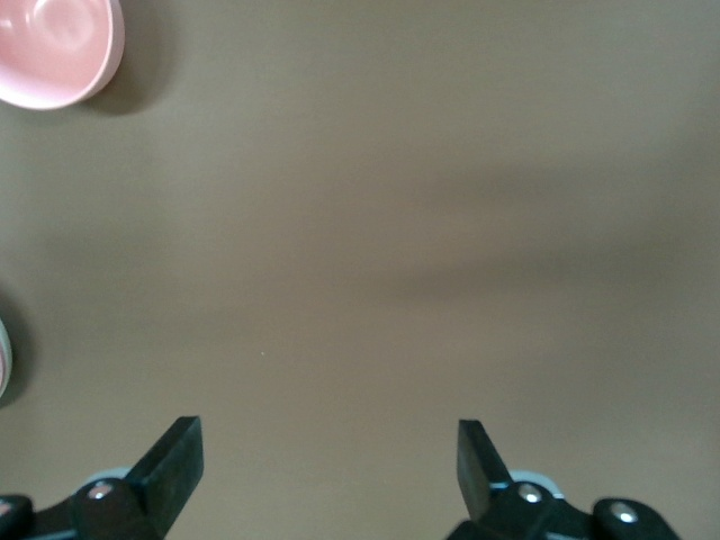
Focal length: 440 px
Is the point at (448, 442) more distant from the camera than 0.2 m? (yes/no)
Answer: Yes.
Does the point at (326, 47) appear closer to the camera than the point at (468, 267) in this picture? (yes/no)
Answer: Yes.
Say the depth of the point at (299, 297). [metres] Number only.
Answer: 0.445
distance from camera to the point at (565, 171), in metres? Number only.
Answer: 0.403
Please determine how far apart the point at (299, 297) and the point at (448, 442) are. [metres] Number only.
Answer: 0.240
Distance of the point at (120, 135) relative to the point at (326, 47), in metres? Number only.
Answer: 0.205
